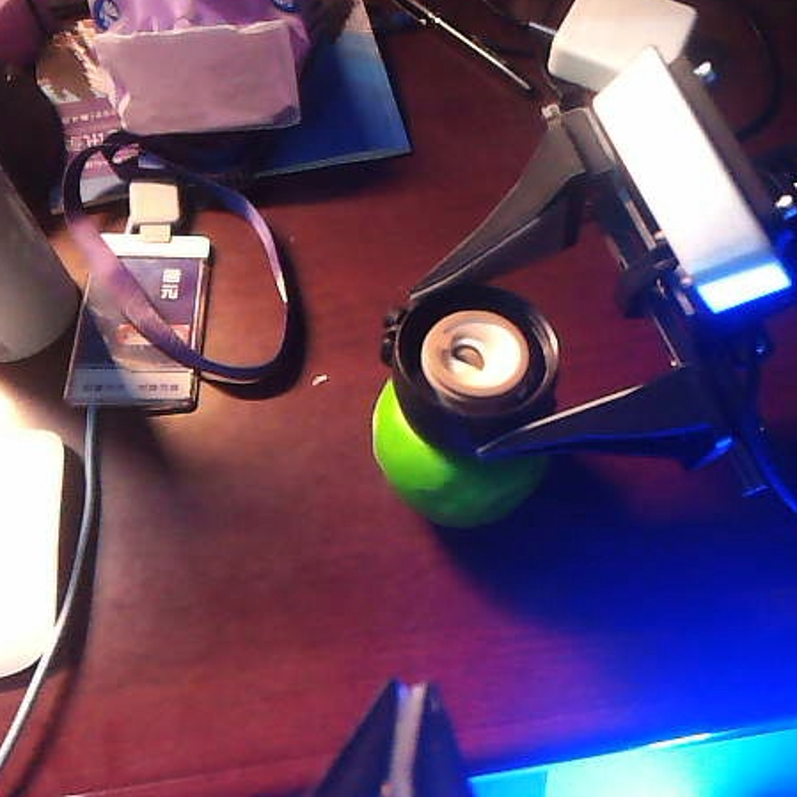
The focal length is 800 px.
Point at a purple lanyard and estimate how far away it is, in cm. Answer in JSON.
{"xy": [139, 309], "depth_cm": 42.1}
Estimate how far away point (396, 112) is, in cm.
51.1
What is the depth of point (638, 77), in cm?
23.0
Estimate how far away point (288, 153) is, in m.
0.49
